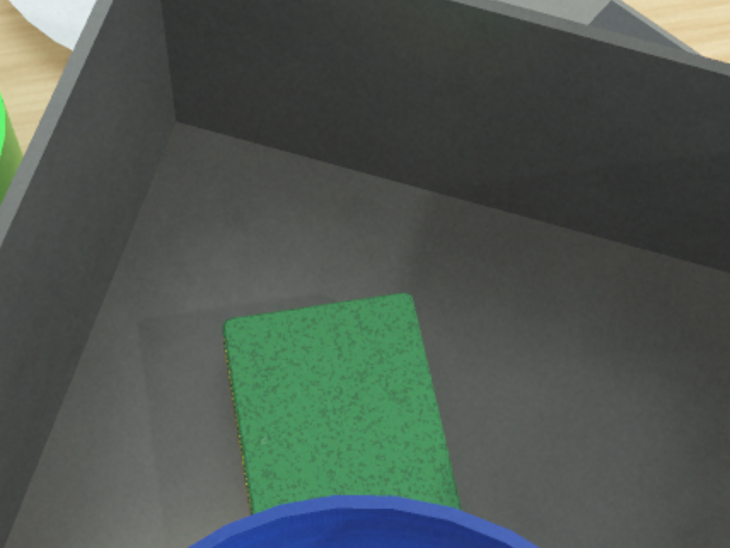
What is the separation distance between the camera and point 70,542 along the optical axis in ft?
1.33

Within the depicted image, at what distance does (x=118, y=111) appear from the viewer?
15.73 inches

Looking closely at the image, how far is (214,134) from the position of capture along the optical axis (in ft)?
1.58

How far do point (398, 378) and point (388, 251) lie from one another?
6.8 cm

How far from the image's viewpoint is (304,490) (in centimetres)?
39.3

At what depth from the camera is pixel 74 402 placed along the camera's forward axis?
16.85 inches

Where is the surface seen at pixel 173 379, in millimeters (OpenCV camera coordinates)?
(-71, 39, 434)

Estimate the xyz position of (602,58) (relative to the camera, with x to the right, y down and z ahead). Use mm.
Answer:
(76, -69, 378)

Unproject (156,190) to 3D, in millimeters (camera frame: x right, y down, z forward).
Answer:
(-82, -33, 468)

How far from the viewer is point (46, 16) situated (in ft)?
1.60

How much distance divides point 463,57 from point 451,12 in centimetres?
2.2

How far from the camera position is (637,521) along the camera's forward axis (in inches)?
16.70

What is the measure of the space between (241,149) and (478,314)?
0.12 metres

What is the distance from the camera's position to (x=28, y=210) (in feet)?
1.11

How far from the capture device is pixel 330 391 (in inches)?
16.11
